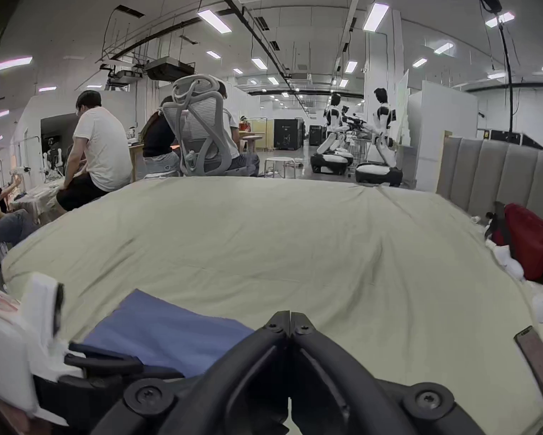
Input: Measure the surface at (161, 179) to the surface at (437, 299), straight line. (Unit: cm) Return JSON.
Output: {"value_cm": 148.0}
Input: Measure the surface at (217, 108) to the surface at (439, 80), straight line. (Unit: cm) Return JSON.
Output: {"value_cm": 788.8}
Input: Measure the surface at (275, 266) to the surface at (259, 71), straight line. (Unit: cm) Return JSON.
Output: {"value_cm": 840.7}
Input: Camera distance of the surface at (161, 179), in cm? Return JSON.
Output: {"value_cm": 123.3}
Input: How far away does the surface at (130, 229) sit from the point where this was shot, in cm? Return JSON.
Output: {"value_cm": 54.1}
